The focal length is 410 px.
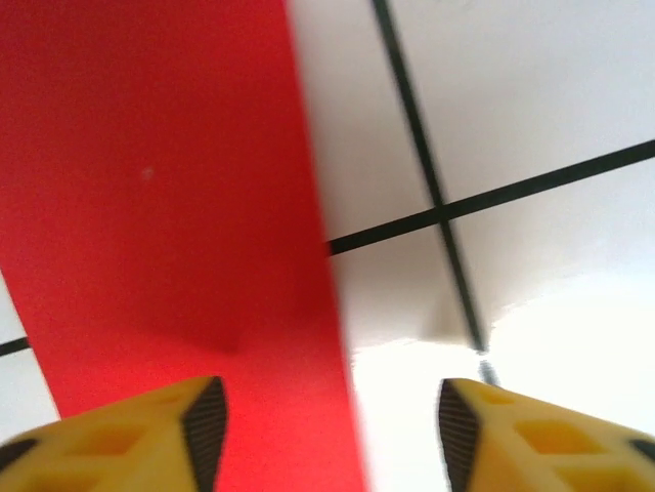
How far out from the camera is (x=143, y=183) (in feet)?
0.35

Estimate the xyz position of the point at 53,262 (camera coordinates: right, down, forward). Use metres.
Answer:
(-0.080, 0.004, 0.118)

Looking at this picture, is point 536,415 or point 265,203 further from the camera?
point 265,203

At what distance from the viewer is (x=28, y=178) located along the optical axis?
111 mm

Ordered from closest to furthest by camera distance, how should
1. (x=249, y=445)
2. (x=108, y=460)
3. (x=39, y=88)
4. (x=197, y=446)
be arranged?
(x=108, y=460) < (x=197, y=446) < (x=39, y=88) < (x=249, y=445)

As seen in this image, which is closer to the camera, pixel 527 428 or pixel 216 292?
pixel 527 428

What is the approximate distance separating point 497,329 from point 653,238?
4.2 cm

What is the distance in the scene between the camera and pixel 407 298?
0.355ft

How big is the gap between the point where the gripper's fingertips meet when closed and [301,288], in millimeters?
30

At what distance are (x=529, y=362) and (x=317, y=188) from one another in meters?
0.07

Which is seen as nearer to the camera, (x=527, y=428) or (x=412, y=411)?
(x=527, y=428)

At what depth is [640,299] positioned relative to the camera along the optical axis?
0.330 feet

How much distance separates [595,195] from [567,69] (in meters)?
0.03

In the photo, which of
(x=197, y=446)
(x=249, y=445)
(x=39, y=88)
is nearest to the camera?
(x=197, y=446)

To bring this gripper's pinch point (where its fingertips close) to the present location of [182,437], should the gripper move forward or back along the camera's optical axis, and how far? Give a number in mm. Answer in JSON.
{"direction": "back", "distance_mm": 20}

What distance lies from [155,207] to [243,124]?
34 mm

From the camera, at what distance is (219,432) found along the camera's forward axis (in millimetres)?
96

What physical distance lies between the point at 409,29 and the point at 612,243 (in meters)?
0.07

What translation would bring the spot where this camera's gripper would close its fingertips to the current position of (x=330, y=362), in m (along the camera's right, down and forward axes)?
(0.000, -0.002, 0.022)

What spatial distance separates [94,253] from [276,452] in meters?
0.08

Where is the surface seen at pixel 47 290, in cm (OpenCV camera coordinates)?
(-8.4, 1.3, 12.1)

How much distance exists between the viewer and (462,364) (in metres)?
0.11

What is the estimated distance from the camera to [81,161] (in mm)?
108

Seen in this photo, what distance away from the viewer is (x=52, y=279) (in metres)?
0.12

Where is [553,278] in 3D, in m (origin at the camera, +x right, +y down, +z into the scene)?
(0.058, 0.008, 0.102)

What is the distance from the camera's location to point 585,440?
2.61 inches

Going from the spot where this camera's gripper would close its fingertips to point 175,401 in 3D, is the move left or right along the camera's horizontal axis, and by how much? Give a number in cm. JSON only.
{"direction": "left", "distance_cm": 3.0}
